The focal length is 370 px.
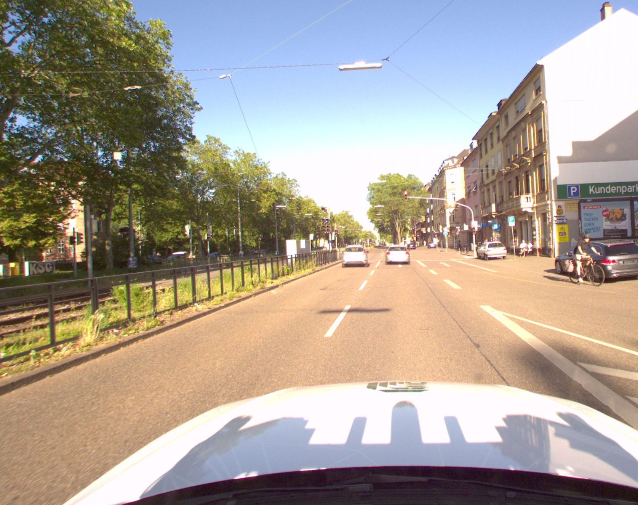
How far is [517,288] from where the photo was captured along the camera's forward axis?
1102cm

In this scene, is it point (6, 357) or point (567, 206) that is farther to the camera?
point (567, 206)

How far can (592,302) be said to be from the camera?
799 cm

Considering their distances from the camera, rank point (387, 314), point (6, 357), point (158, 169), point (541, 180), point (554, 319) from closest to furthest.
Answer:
point (6, 357) → point (554, 319) → point (387, 314) → point (541, 180) → point (158, 169)

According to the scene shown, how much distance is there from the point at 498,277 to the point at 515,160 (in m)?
20.4

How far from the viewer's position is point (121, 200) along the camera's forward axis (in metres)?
40.7

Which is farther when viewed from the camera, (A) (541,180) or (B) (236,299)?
(A) (541,180)

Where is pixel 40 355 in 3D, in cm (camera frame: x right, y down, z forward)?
(-350, 130, 566)

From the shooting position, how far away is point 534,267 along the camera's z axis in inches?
736

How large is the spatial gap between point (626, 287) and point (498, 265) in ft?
39.6

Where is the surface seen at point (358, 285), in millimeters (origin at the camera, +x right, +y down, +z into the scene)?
(1494, 1162, 13338)

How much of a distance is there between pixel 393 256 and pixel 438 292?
14823mm

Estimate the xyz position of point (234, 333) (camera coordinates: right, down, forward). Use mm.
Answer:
(-1394, 1386, 6954)

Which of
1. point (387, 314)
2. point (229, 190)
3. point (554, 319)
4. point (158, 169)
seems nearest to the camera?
point (554, 319)

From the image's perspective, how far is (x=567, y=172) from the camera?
76.2ft

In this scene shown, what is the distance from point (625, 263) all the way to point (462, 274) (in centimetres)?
653

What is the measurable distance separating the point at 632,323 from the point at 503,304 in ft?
9.35

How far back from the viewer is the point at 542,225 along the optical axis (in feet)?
84.1

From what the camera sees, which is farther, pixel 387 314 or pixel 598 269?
pixel 598 269

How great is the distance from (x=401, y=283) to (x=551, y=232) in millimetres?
17596

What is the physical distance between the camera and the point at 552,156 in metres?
23.4

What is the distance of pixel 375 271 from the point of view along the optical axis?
1967 centimetres

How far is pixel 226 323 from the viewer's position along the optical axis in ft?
26.3
